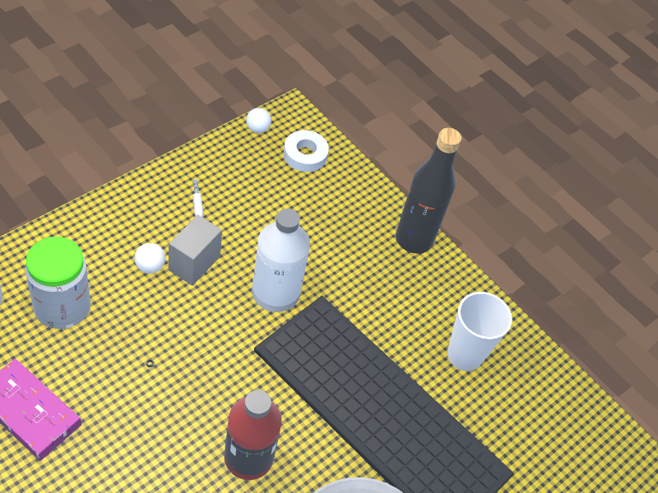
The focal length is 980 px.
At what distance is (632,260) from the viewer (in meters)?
2.44

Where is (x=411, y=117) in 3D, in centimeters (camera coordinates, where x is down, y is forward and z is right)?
(-34.3, 261.9, 22.0)

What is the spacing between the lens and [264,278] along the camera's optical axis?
1.33 meters

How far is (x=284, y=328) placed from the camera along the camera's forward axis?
1.35 m

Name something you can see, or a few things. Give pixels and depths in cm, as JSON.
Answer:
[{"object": "bottle", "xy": [252, 435], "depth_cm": 114.4}, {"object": "ball", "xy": [258, 120], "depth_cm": 154.2}, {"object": "box", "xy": [194, 250], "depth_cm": 134.5}]

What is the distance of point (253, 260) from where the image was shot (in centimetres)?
143.0

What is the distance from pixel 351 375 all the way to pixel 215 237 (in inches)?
10.52

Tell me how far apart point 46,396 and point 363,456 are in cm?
41.0

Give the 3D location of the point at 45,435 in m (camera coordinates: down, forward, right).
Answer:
(0.233, 1.211, -0.349)

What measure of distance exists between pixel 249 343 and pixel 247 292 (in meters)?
0.08

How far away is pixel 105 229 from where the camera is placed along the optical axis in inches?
56.15

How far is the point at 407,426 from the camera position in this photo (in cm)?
128.9

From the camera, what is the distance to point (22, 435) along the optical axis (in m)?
1.21

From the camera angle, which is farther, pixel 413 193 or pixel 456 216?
pixel 456 216

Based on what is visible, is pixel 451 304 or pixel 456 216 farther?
pixel 456 216

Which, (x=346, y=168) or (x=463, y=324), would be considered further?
(x=346, y=168)

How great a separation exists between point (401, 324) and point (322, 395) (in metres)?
0.17

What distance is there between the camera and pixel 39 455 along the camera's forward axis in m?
1.20
